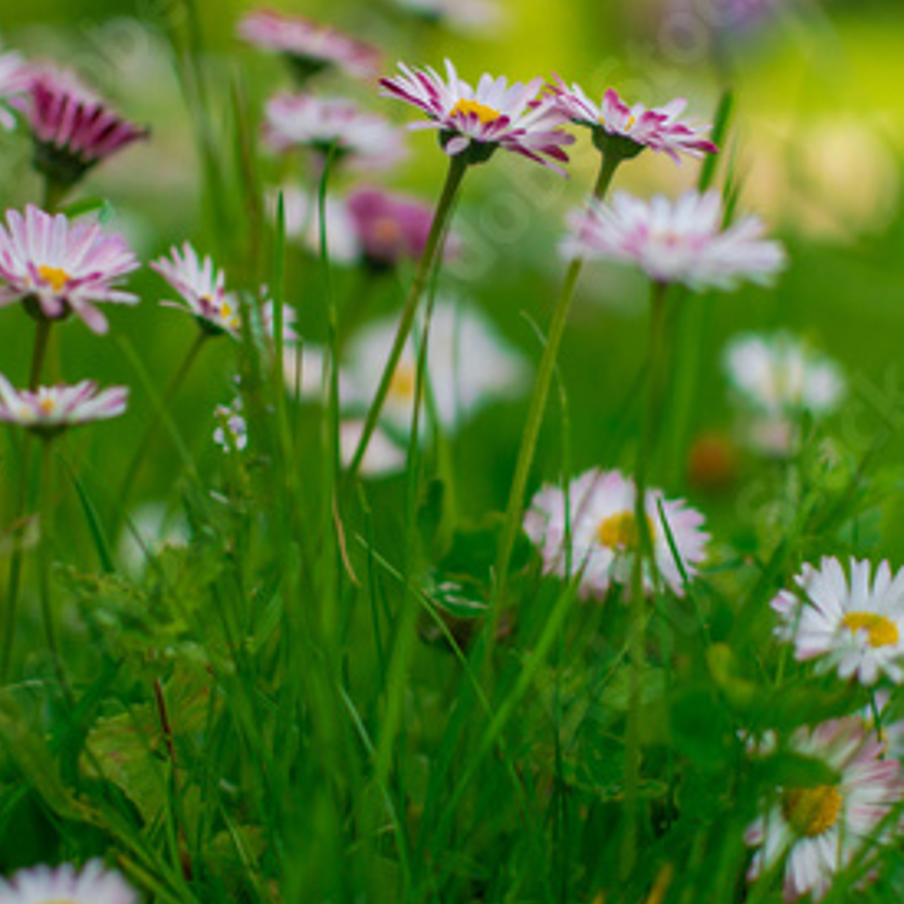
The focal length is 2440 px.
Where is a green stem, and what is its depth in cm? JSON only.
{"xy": [642, 560], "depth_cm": 26.0}
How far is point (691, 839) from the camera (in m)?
0.27
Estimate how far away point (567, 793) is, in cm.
27.0
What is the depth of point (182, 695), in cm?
28.1
